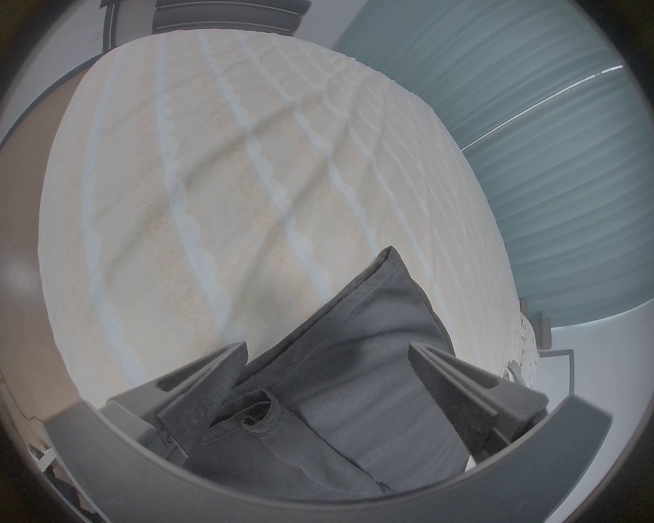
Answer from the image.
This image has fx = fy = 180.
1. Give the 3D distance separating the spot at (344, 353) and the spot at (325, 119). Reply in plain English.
I'd say 28.4 cm.
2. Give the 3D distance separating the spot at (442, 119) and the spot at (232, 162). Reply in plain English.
I'd say 154.5 cm.
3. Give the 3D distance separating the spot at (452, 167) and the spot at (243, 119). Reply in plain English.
I'd say 67.1 cm.
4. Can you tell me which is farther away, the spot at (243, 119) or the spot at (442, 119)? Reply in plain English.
It's the spot at (442, 119).
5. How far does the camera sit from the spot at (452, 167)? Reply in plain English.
50.2 cm or so.
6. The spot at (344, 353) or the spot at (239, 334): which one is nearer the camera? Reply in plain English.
Closer: the spot at (239, 334)
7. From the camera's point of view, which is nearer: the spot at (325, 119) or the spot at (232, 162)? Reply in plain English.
The spot at (232, 162) is closer to the camera.
